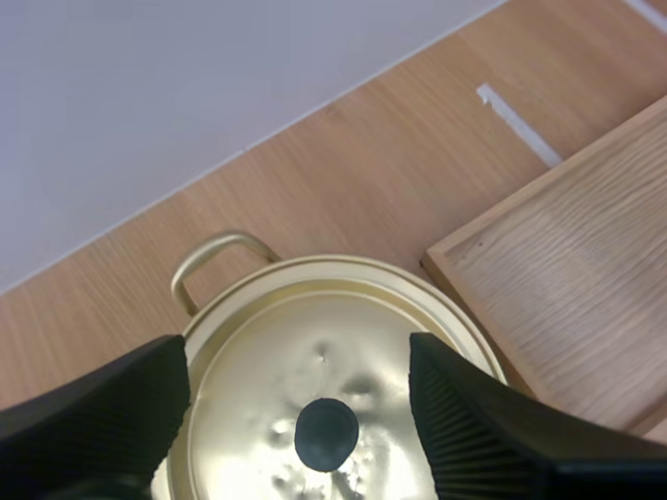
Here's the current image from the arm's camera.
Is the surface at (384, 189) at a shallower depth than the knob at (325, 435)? No
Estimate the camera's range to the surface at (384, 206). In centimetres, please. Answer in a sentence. The surface at (384, 206) is at a depth of 29.8 centimetres.
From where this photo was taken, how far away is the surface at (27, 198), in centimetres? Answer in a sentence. The estimated depth of the surface at (27, 198) from the camera is 23.8 centimetres.
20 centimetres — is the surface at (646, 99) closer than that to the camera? No
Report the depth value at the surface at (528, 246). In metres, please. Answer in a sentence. The camera sees the surface at (528, 246) at a depth of 0.273 metres.
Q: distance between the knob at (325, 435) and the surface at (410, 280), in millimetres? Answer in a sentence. A straight line from the knob at (325, 435) to the surface at (410, 280) would be 83 millimetres long.
